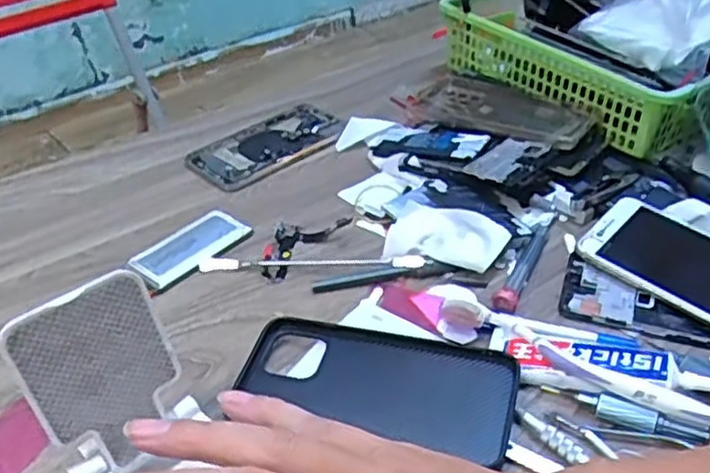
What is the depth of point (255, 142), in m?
0.64
